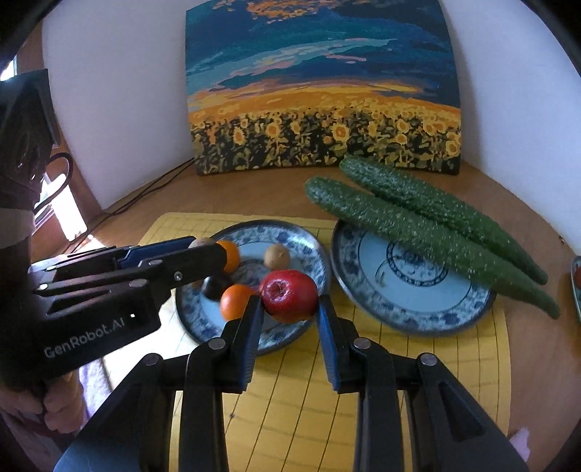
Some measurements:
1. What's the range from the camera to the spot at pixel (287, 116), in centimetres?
32.0
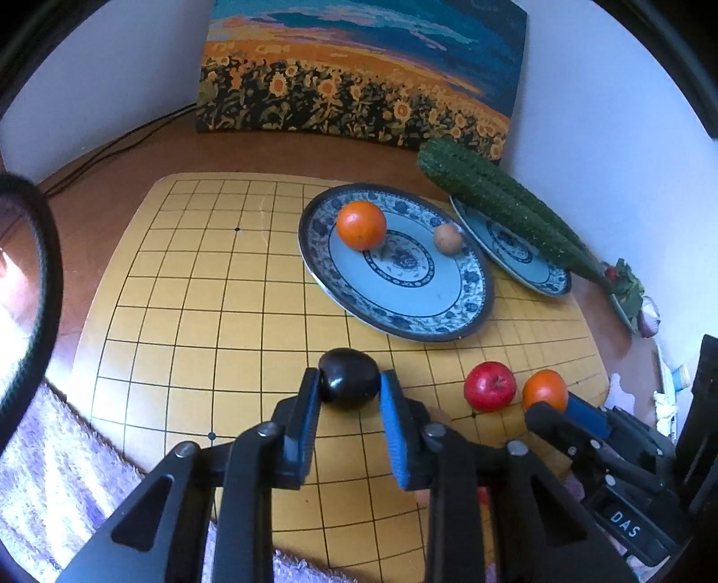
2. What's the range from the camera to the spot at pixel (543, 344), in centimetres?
19.2
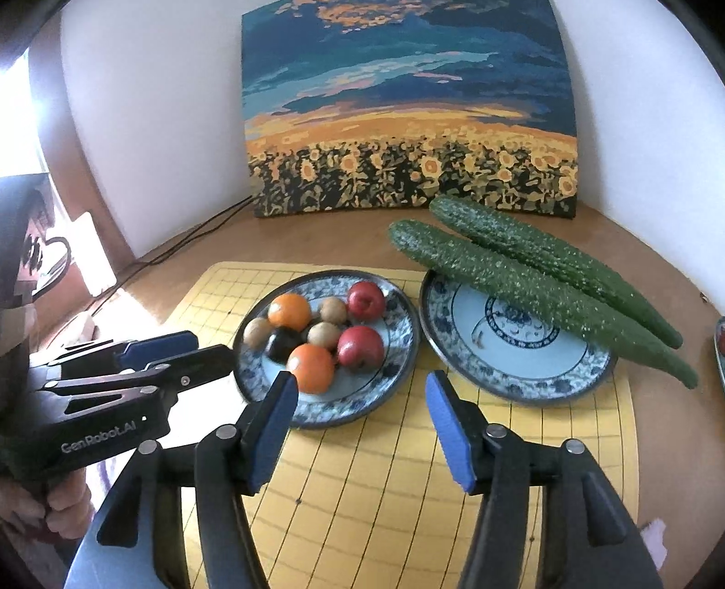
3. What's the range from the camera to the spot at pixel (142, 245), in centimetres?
43.5
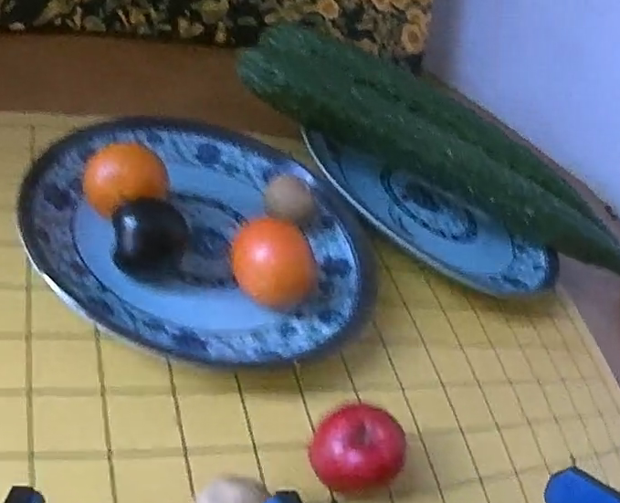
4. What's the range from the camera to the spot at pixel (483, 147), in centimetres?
33.7
